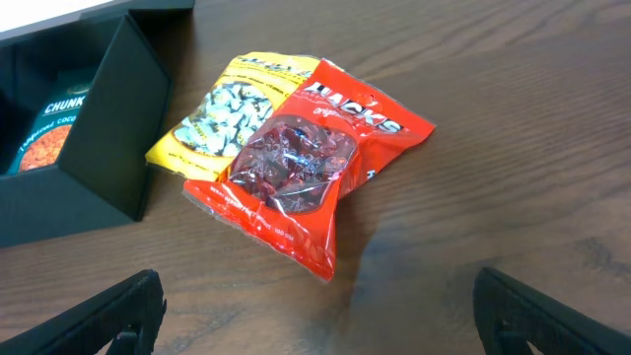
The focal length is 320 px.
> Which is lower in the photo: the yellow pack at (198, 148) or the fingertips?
the fingertips
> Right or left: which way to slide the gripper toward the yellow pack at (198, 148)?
left
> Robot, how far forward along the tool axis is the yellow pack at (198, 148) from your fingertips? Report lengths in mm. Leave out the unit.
169
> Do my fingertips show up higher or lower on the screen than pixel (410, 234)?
lower
